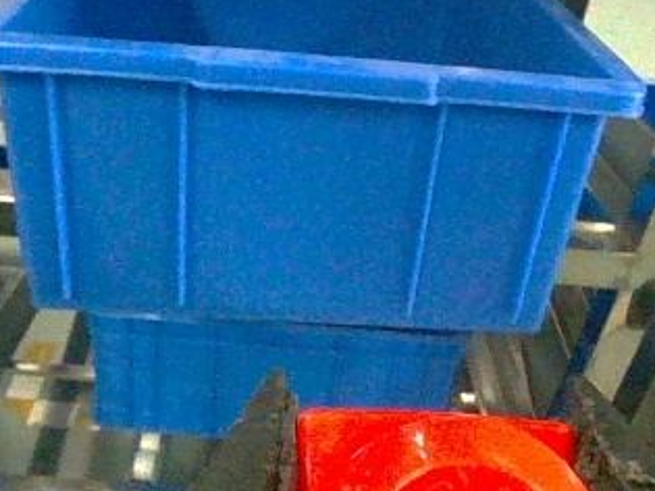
1. how far away is the surface at (206,182) from the camera in this shot
[centimeters] Round it.
45 cm.
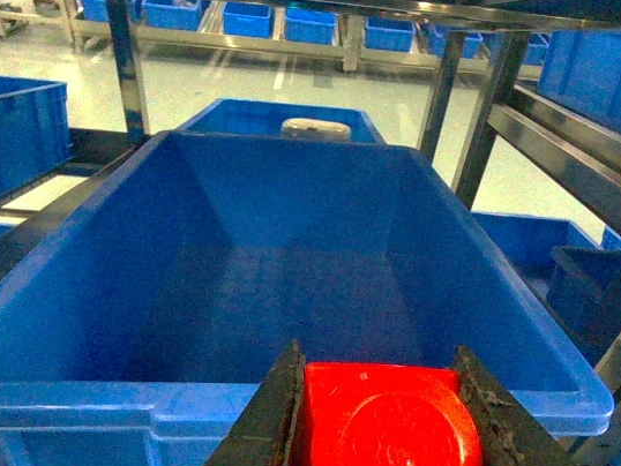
2. how far away is the surface at (411,273) from the camera in this shot
[centimeters] Round it.
58 cm.
